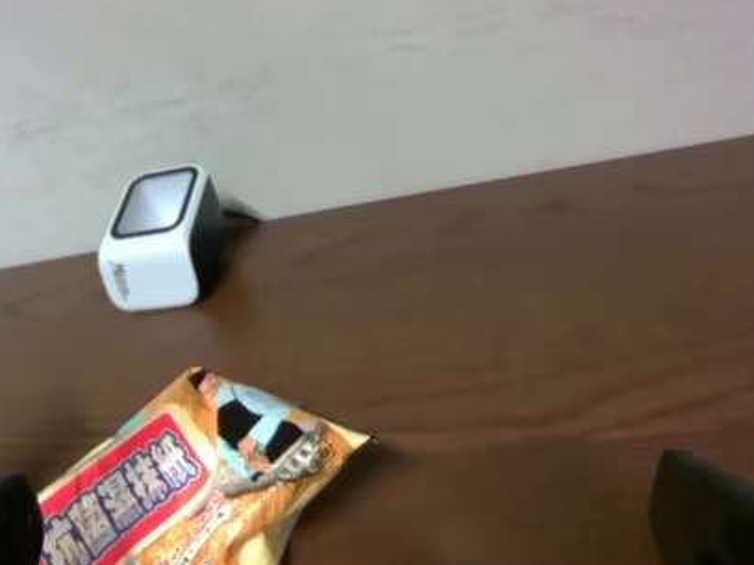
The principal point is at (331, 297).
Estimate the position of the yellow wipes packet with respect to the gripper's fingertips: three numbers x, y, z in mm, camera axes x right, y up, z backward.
(-70, -59, -169)
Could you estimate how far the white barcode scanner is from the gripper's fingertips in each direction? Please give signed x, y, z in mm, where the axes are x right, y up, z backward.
(-140, 81, -401)
